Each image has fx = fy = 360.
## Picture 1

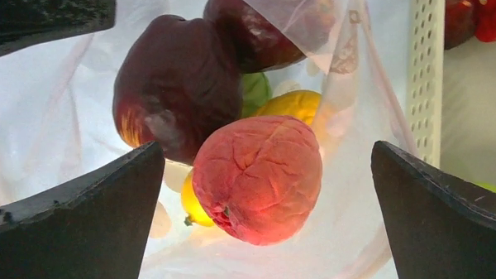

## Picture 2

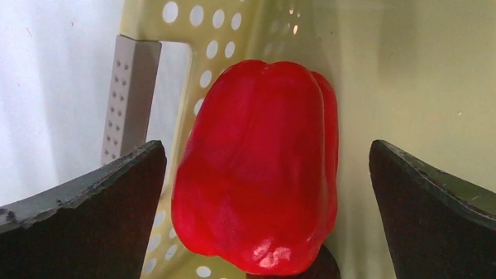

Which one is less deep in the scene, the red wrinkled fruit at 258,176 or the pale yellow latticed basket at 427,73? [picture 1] The red wrinkled fruit sits closer.
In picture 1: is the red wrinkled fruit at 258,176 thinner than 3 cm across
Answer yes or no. no
